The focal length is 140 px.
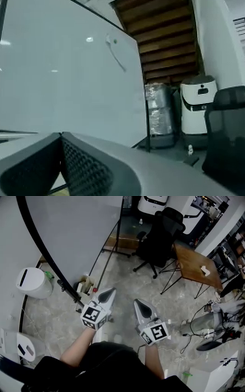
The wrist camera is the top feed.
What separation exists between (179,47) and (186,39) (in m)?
0.252

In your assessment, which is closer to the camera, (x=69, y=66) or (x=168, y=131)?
(x=69, y=66)

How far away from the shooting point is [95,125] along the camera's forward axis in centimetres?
68.8

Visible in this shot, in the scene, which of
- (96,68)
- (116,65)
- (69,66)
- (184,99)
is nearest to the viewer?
(69,66)

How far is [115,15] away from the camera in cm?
220.6

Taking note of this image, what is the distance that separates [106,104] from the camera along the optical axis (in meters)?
0.777

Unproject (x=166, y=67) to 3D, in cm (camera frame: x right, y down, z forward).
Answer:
(96.0, -61.7, 314.7)

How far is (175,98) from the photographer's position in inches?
105.86

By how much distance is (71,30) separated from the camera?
22.71 inches

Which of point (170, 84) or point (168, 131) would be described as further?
point (170, 84)

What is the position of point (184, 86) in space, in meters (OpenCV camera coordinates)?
(0.950, -0.152, 2.251)

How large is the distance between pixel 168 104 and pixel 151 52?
1.204 metres

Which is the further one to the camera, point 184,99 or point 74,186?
point 184,99

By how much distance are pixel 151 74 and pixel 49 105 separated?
119.98 inches

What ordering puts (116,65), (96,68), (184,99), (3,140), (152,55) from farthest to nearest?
(152,55) > (184,99) > (116,65) > (96,68) > (3,140)

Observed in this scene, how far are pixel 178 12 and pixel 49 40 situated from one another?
8.060ft

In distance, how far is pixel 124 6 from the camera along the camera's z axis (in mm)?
2137

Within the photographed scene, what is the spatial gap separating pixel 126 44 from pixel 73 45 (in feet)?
2.012

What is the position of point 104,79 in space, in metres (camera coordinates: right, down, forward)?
(-0.096, -0.101, 0.782)

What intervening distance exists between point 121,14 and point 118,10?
10.6cm

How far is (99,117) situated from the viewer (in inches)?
28.47

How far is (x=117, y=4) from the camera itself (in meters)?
2.080

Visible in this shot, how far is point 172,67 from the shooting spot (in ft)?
10.250
